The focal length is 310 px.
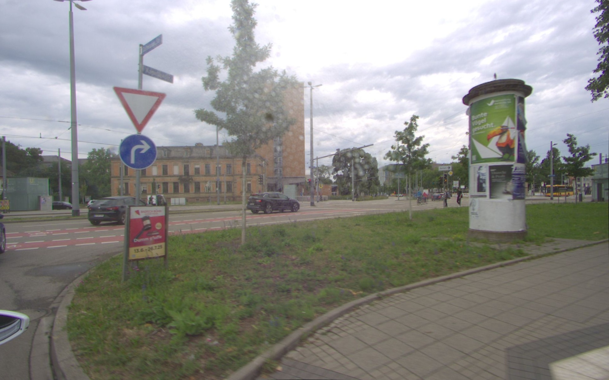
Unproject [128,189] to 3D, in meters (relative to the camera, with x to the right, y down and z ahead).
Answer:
(-43.08, -1.58, 76.15)

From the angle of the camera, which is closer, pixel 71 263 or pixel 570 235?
pixel 71 263

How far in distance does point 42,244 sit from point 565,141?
35214 millimetres

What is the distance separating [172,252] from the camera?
23.7 feet

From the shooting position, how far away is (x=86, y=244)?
9563 millimetres

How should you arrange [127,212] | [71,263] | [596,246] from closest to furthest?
[71,263], [596,246], [127,212]

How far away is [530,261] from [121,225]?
642 inches

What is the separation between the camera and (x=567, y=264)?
5.79 m

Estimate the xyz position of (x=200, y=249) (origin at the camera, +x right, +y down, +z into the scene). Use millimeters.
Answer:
(-2540, 1252, 7572)

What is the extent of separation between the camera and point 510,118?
320 inches

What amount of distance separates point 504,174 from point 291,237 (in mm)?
6023

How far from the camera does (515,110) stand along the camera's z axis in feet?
26.7

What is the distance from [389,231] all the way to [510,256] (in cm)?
489

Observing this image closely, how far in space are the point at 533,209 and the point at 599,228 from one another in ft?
48.4

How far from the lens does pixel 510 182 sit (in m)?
8.09

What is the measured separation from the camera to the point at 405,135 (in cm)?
1506

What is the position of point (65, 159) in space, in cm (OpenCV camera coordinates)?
(-5651, -817, 7349)

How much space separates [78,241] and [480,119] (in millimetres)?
12933

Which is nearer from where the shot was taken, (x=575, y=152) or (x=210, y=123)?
(x=210, y=123)

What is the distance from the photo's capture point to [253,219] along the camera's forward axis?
18265 mm

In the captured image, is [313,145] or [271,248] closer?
[271,248]

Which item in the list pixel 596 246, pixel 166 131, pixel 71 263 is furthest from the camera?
pixel 596 246

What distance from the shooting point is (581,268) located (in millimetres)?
5488
